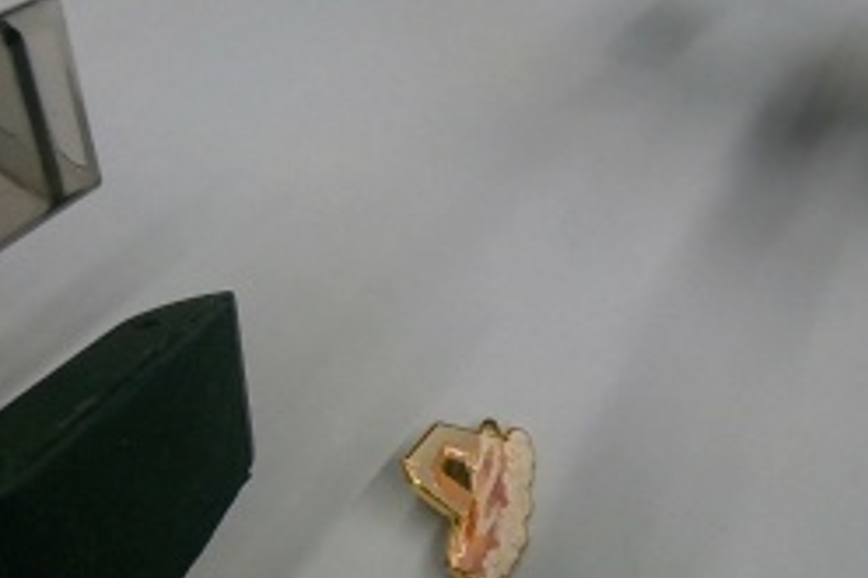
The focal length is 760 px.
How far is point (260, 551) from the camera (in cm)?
14.5
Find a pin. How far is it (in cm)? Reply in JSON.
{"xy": [470, 467], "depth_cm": 15.6}
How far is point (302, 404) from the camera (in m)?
0.167
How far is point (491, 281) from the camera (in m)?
0.203
